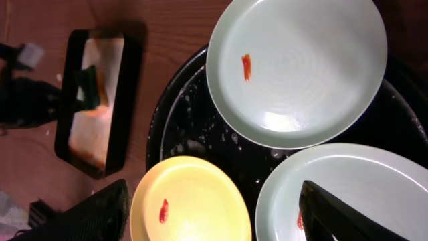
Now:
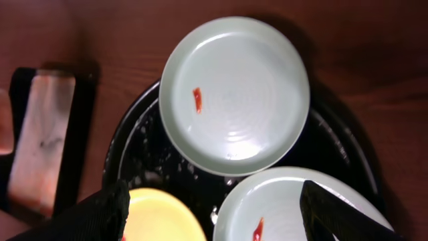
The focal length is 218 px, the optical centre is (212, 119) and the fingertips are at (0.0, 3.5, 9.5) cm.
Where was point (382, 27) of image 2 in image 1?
out of view
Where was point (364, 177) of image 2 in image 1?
out of view
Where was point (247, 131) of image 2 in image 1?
[300, 102]
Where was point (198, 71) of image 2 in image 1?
[250, 35]
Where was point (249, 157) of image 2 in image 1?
[300, 131]
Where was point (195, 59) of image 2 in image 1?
[247, 21]
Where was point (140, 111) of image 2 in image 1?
[185, 79]
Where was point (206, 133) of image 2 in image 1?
[253, 102]
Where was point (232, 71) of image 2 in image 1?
[288, 35]
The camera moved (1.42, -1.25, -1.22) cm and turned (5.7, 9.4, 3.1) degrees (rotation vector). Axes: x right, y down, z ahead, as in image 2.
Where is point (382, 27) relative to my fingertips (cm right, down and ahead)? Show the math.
Same point in image 1: out of view, so can't triangulate
Depth ≈ 23.2 cm
Right of the camera ≈ 18.5 cm
Down from the camera ≈ -10.0 cm
Offset = (right, down, depth) − fingertips = (18.5, -10.0, 23.2) − (0.0, 3.5, 9.5) = (18.5, -13.5, 13.7) cm
Between the fingers? no
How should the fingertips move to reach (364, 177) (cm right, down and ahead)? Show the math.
Same point in image 1: out of view, so can't triangulate
Depth ≈ 21.9 cm
Right of the camera ≈ 15.5 cm
Down from the camera ≈ 5.9 cm
Offset = (right, down, depth) − fingertips = (15.5, 5.9, 21.9) − (0.0, 3.5, 9.5) = (15.5, 2.4, 12.4) cm
Between the fingers? no
